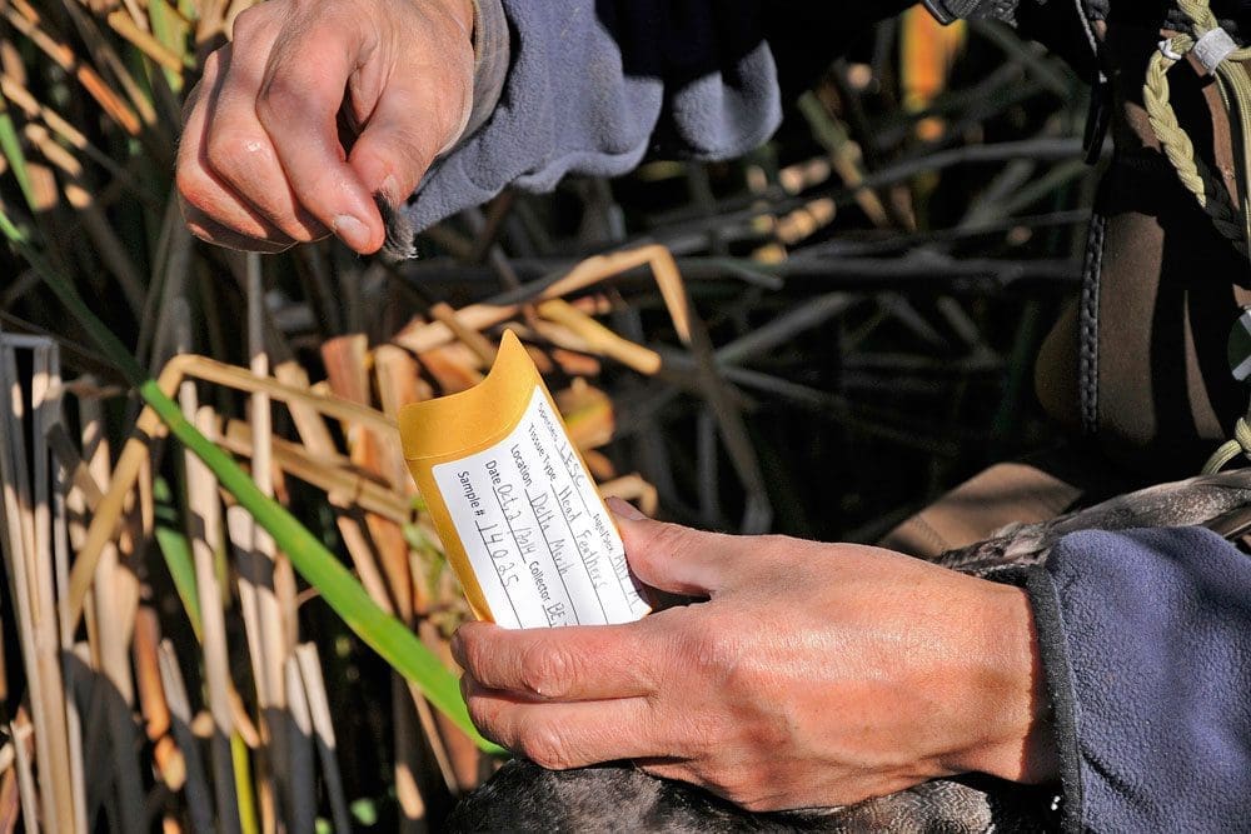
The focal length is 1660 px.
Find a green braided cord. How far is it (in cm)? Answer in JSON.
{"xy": [1169, 119], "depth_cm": 48.2}
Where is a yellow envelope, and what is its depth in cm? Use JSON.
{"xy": [517, 503], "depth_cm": 40.8}
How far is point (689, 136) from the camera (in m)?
0.627
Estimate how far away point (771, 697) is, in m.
0.411
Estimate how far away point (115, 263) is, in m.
0.625
